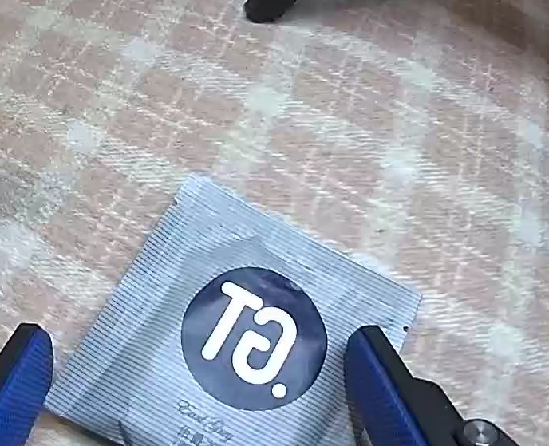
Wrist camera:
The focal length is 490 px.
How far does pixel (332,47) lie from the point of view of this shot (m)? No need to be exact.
Approximately 0.17 metres
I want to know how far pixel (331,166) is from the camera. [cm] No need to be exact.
Approximately 15 centimetres
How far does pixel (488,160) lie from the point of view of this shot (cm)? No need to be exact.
Approximately 16 centimetres
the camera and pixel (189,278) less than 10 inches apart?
Yes
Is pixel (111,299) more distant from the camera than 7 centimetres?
Yes
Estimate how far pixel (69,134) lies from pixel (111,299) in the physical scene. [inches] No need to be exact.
Approximately 2 inches
